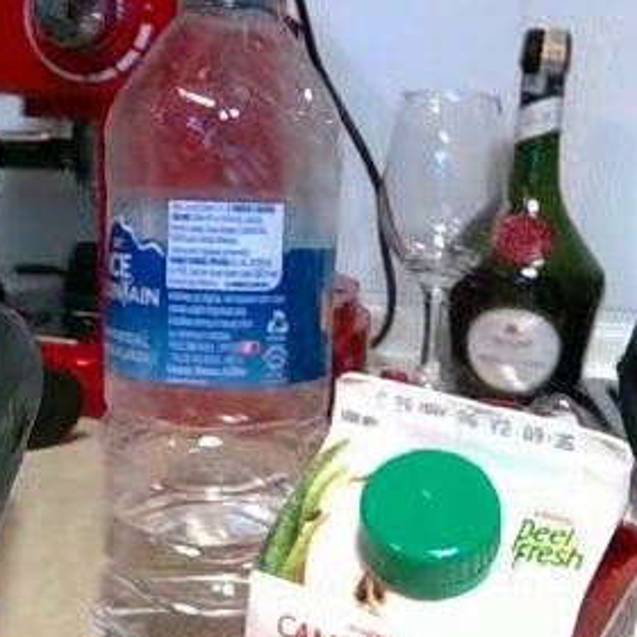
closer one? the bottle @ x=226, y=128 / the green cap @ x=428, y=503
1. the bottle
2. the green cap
2
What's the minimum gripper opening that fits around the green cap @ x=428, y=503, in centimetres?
2.5cm.
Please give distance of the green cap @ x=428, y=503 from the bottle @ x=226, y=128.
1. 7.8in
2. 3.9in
2
